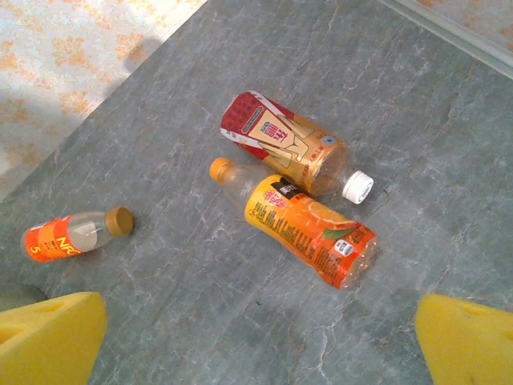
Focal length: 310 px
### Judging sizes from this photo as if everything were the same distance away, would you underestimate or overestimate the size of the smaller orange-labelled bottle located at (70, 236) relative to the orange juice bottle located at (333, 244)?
underestimate

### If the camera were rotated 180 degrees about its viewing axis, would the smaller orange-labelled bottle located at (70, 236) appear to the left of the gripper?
no

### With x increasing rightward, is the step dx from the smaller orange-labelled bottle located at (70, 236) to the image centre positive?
yes

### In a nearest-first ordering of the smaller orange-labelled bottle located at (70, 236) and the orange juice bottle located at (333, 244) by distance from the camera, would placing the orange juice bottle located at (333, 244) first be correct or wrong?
correct

